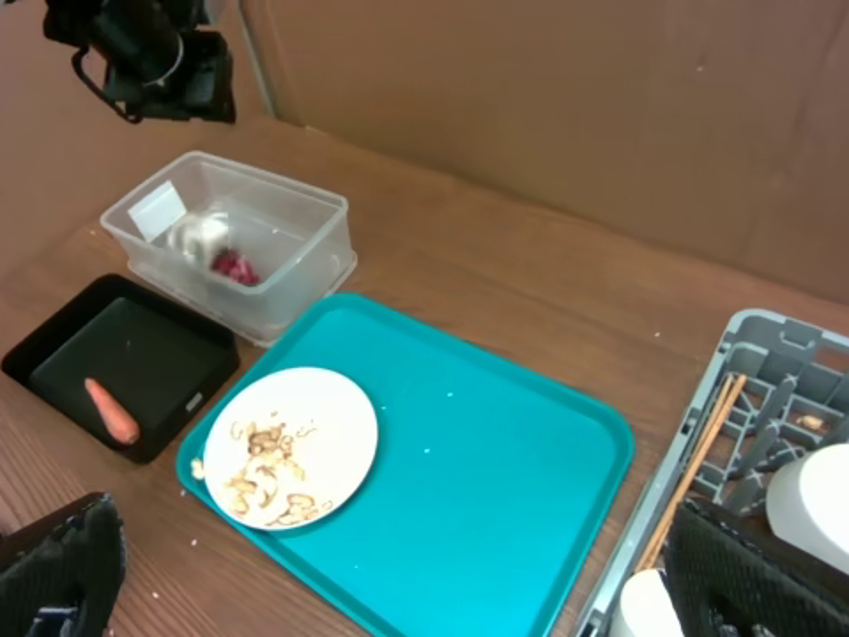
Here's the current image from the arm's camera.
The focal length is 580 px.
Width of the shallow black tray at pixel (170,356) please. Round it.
0.19 m.
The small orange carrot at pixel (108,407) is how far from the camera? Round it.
0.65 m.
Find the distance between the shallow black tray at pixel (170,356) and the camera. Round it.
0.74 m.
